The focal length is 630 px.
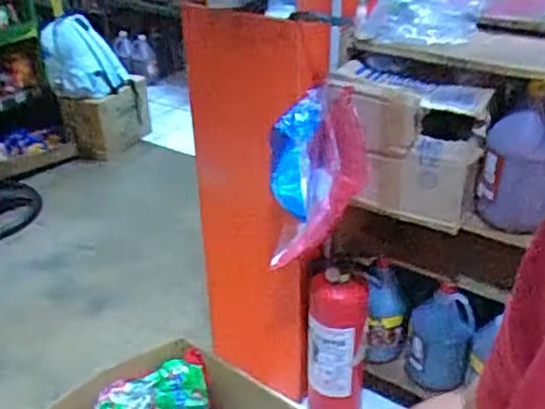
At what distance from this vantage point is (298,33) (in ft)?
3.947

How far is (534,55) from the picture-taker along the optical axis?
44.82 inches

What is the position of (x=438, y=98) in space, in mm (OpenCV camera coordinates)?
(297, -189, 1141)

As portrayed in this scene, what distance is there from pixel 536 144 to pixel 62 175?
2019 mm

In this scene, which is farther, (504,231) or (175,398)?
(504,231)

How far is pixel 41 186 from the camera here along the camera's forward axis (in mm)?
2598

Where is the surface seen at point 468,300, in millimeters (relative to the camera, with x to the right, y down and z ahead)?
(441, 215, 1435)

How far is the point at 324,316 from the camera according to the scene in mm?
1409

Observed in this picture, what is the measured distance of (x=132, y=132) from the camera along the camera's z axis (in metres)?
2.882

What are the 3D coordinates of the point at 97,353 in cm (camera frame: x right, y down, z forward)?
(-52.5, 44.4, 188.2)

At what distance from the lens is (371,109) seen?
1169 millimetres

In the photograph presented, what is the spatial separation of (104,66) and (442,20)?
184.0cm

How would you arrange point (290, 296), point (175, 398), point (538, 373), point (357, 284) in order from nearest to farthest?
1. point (538, 373)
2. point (175, 398)
3. point (357, 284)
4. point (290, 296)

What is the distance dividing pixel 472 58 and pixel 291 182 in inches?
15.72

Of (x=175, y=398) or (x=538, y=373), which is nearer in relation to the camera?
(x=538, y=373)

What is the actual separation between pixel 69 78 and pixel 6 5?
36.6 centimetres

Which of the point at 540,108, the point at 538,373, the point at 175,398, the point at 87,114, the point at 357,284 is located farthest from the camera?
the point at 87,114

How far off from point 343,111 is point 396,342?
68.2cm

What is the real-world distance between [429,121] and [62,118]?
1.961m

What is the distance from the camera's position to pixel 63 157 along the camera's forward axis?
2.767 metres

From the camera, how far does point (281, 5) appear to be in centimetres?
120.7

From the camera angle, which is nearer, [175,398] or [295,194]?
[175,398]

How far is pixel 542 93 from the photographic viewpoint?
112.7cm
